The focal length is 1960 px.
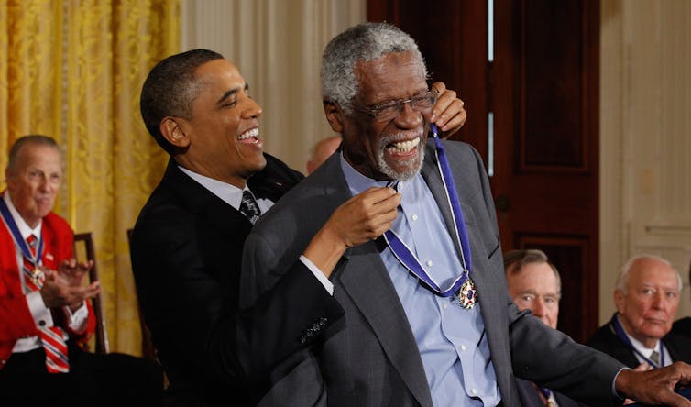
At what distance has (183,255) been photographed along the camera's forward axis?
15.0 ft

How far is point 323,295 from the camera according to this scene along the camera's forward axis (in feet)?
12.8

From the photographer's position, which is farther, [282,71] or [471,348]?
[282,71]

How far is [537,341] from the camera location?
14.2ft

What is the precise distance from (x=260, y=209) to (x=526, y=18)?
6768mm

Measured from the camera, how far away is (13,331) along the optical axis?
26.9 ft

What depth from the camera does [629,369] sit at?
4.16m

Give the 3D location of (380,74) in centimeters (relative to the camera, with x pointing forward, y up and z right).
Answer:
(403, 26, 7)

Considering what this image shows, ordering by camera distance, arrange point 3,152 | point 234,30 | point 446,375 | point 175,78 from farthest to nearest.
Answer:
point 234,30 → point 3,152 → point 175,78 → point 446,375

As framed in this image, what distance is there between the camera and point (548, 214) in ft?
38.7

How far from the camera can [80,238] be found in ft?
31.6

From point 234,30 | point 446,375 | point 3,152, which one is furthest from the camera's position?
point 234,30

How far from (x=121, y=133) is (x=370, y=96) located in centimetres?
674

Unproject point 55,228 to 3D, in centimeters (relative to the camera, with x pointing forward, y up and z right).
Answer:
(909, -12, -134)

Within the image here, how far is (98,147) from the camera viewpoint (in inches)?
416

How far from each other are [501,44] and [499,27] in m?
0.11

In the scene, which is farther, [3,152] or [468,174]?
[3,152]

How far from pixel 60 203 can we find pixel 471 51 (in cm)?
287

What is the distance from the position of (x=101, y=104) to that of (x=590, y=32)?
9.70 feet

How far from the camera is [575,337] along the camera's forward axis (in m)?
11.7

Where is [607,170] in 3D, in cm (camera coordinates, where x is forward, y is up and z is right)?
(1159, 19, 155)

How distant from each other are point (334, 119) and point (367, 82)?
224 mm

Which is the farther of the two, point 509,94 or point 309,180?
point 509,94
